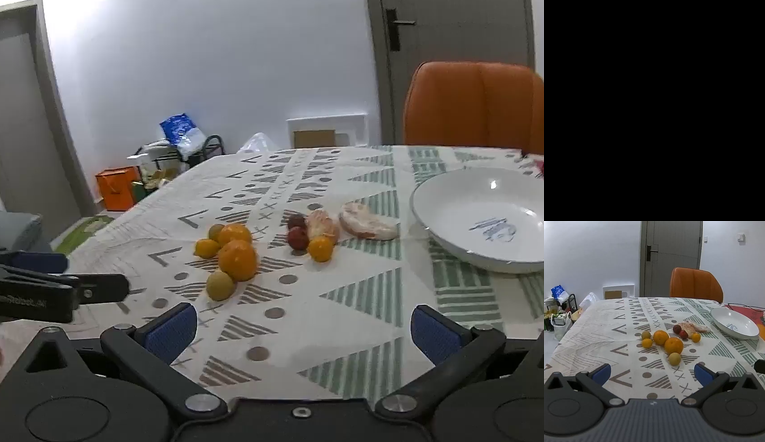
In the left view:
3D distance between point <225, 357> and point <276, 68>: 1.8 meters
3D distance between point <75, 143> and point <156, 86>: 1.0 meters
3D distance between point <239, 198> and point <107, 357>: 0.4 meters
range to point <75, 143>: 2.5 meters
